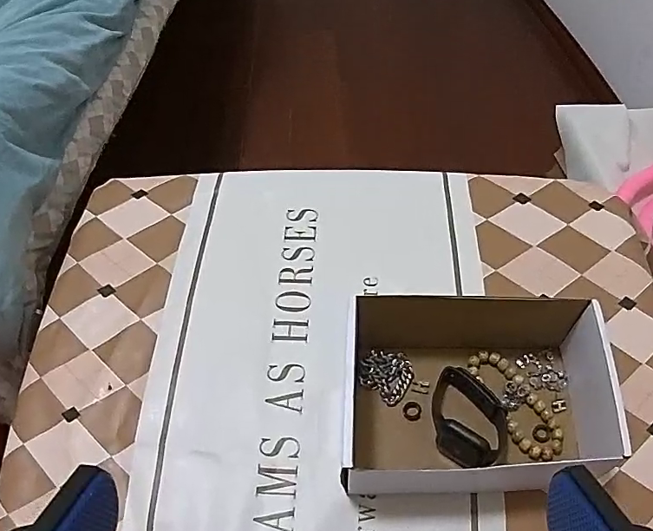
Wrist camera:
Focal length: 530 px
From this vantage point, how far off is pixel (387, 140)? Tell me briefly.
That's 1.251 m.
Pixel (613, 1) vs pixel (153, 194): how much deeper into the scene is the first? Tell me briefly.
I'd say 0.632 m.
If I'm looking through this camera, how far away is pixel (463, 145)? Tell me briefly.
1.239 m, roughly.
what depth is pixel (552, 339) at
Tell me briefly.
I'd say 0.389 m.
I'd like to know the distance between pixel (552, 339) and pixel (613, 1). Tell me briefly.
roughly 1.244 m
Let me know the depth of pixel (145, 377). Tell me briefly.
Its depth is about 0.400 m.
